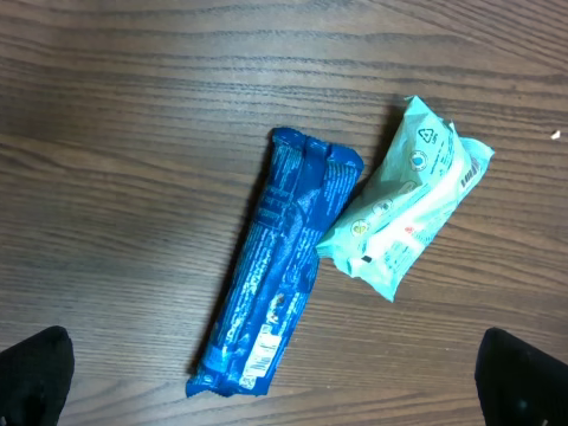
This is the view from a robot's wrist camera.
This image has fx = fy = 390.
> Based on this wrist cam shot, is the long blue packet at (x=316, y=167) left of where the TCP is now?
nope
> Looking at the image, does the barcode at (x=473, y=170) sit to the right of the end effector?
yep
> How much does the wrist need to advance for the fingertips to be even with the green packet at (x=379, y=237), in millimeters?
145 millimeters more.
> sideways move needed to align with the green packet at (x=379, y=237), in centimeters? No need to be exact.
Just about 7 centimeters to the right.
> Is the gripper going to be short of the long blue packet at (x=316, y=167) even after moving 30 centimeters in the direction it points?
nope
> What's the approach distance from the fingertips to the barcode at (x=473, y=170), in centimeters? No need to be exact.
17 centimeters more.
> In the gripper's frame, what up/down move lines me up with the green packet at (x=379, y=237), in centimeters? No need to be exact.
Move 5 centimeters down.
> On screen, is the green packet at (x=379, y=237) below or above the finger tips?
In the camera image, the green packet at (x=379, y=237) is above the finger tips.
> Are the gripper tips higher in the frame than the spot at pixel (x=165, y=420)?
Yep.
